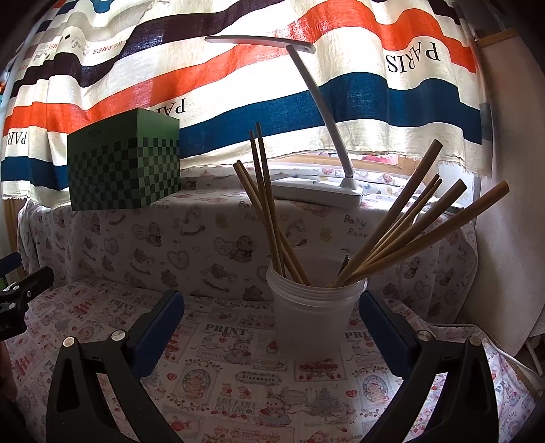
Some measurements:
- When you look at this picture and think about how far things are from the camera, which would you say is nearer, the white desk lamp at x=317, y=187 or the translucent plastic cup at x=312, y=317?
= translucent plastic cup
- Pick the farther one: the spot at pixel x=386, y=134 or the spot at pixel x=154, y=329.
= spot at pixel x=386, y=134
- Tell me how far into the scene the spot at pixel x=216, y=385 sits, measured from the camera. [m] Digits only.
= 0.154
